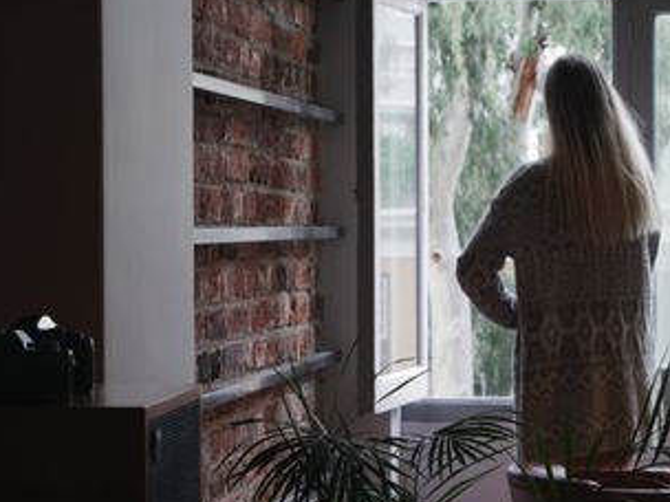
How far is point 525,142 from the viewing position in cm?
612

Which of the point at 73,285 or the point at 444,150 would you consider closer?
the point at 73,285

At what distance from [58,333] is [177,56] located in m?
0.98

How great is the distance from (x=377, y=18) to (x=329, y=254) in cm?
81

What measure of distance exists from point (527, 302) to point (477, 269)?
17 cm

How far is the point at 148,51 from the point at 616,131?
1530mm

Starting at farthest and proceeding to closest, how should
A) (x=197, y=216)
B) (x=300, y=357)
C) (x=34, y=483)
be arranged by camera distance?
(x=300, y=357) → (x=197, y=216) → (x=34, y=483)

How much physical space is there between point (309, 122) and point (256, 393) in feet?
3.56

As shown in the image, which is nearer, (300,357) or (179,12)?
(179,12)

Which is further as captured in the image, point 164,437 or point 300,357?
point 300,357

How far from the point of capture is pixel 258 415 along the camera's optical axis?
4.97 metres

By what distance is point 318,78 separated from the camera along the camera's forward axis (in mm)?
5763

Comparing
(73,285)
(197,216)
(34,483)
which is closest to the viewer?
(34,483)

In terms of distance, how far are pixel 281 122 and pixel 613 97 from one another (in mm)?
1020

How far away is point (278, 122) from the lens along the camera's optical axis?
204 inches

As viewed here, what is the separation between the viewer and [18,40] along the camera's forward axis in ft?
10.7

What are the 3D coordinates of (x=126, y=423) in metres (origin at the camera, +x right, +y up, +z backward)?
(-0.30, -0.25, -2.63)

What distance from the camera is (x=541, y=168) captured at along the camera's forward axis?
464 centimetres

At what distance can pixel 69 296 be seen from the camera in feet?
10.7

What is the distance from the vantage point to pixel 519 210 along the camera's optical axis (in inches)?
182

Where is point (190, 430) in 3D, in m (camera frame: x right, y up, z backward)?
(-0.23, -0.28, -2.90)

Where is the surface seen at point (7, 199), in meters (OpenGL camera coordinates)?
(-0.57, 0.09, -3.25)

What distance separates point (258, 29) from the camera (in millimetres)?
4976
